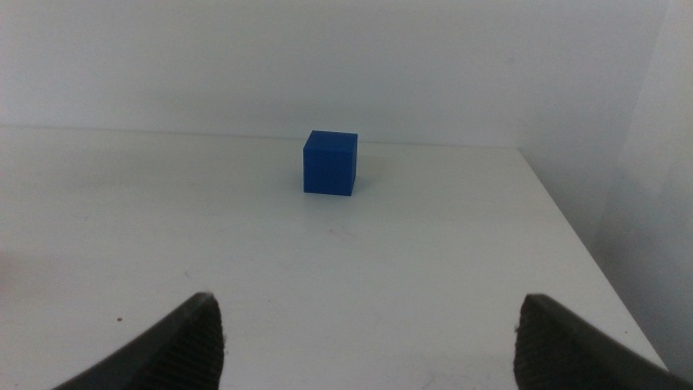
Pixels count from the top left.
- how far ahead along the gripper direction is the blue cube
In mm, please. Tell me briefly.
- The blue cube: 369 millimeters.
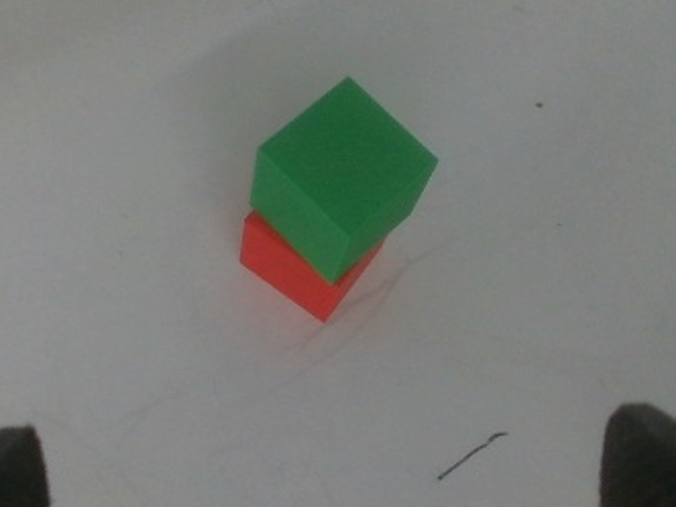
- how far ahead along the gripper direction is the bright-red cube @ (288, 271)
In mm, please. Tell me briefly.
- The bright-red cube @ (288, 271): 277 millimeters.
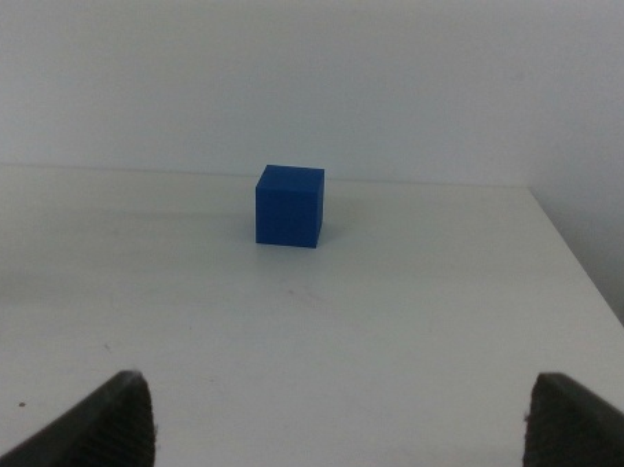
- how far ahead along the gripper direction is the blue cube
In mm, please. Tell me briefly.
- The blue cube: 369 millimeters.
